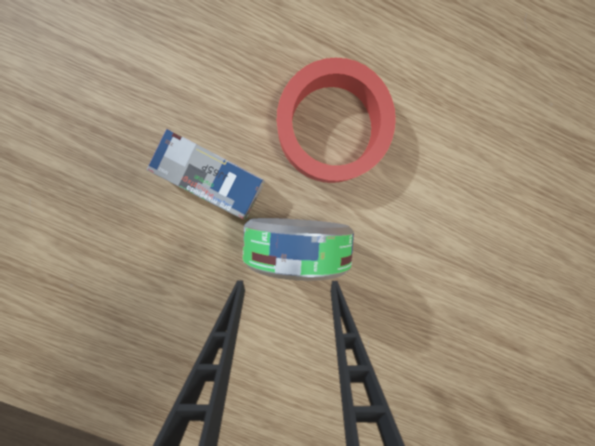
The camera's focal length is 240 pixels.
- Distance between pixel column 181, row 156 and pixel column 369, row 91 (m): 0.169
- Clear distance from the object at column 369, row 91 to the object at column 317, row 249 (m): 0.037
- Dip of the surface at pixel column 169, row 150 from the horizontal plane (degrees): 0
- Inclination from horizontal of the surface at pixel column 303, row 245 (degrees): 2
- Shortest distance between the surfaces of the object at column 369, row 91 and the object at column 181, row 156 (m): 0.029
